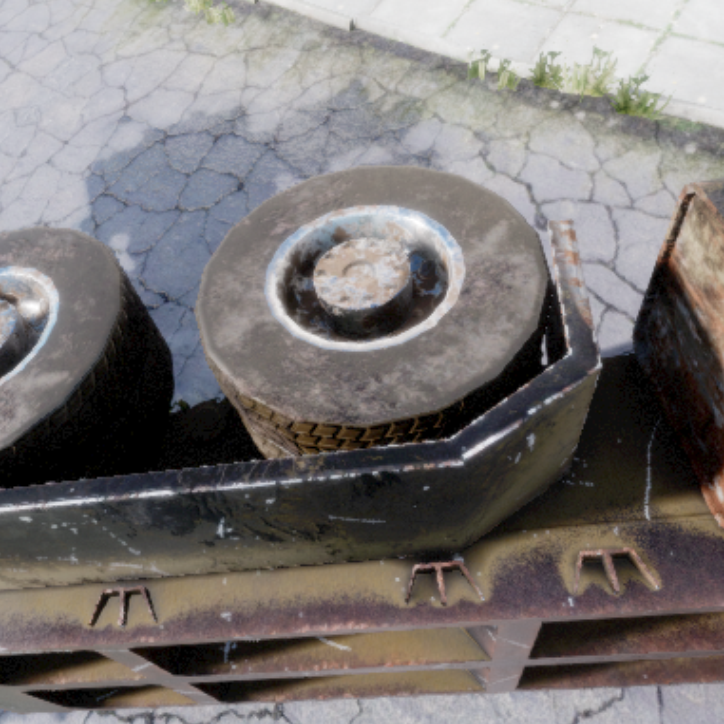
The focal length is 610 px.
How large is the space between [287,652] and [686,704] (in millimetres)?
2570

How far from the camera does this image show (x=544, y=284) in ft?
6.89

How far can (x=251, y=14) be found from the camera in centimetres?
718

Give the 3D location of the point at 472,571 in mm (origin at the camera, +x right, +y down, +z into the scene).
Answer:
(357, 702, 2246)

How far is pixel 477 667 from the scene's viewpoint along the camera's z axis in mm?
2781

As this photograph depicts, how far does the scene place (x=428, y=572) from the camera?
7.38 ft

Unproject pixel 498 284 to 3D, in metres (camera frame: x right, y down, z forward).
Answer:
(0.44, -0.27, 2.12)

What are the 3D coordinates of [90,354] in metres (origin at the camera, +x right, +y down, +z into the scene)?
(-1.01, -0.03, 2.13)

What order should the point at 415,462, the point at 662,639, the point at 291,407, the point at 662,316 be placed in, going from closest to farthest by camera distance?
1. the point at 415,462
2. the point at 291,407
3. the point at 662,316
4. the point at 662,639

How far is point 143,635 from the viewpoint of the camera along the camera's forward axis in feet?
7.24

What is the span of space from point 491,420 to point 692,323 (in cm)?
91

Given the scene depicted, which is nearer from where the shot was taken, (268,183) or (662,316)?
(662,316)

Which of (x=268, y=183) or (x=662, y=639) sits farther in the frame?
(x=268, y=183)

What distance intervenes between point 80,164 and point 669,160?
592 centimetres

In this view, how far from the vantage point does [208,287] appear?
2.26 m

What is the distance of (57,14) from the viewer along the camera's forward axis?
771 centimetres

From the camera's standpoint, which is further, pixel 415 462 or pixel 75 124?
pixel 75 124

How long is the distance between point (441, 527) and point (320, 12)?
6.71 m

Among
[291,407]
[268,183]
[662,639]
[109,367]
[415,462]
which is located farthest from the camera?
[268,183]

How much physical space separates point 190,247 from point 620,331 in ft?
12.4

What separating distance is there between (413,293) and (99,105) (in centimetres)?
624

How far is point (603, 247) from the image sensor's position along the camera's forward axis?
208 inches

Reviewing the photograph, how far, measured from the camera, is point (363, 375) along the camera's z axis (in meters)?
1.96
